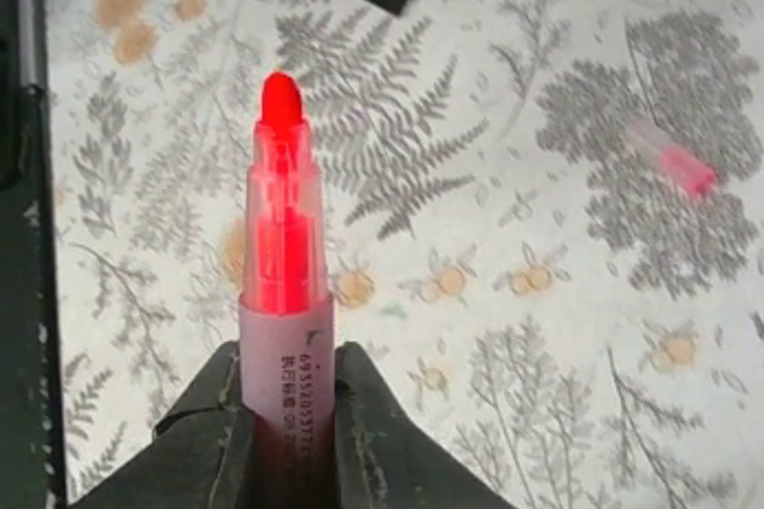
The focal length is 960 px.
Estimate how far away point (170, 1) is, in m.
0.559
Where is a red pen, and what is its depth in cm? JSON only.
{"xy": [282, 296], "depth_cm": 10.5}
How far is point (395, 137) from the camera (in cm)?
44.4
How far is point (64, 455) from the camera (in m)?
0.445
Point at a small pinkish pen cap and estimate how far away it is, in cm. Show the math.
Location: (672, 159)
Endpoints: (628, 123), (709, 189)
Apparent size = sqrt((709 - 628)**2 + (189 - 123)**2) = 104 px
True size ~ 4.2 cm
Depth = focal length * true size / apparent size = 960 * 4.2 / 104 = 38.8 cm
